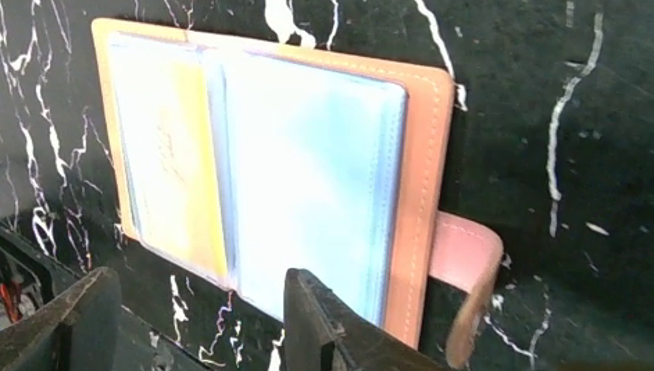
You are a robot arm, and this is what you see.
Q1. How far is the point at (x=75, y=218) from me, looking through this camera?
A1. Roughly 32.7 cm

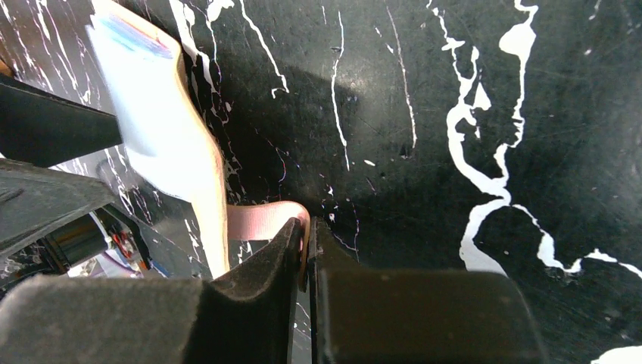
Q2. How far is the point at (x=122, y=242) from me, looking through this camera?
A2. Roughly 42.4 cm

